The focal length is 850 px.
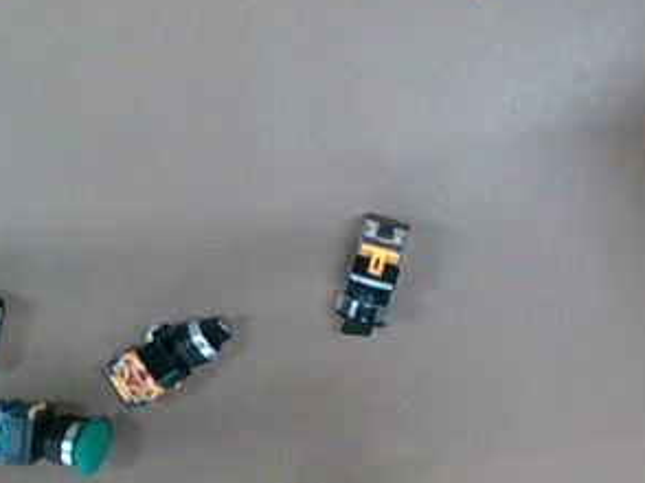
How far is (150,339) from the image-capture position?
55.6cm

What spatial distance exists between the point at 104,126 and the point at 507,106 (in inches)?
9.98

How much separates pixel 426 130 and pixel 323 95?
0.068 m

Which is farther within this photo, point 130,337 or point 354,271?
point 130,337

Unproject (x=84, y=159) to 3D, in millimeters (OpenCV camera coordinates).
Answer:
(-146, -50, 574)

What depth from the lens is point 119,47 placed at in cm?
56.4

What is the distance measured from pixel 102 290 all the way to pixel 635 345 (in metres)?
0.354

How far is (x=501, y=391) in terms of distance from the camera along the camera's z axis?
560 mm

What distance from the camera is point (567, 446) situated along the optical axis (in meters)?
0.558

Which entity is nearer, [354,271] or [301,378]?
[354,271]

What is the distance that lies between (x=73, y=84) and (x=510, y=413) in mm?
349

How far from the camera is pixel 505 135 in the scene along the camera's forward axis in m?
0.544

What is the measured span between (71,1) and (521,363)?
361mm

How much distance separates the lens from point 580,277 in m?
0.547

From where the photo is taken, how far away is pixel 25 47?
0.571 metres

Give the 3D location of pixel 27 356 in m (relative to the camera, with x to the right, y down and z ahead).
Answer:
(-0.190, 0.077, 0.590)

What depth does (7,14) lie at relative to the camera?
570 millimetres

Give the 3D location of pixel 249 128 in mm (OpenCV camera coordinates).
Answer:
(-44, -70, 561)

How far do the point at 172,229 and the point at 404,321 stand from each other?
0.160 meters

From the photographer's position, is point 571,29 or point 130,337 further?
point 130,337

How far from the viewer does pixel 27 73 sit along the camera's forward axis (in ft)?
1.877
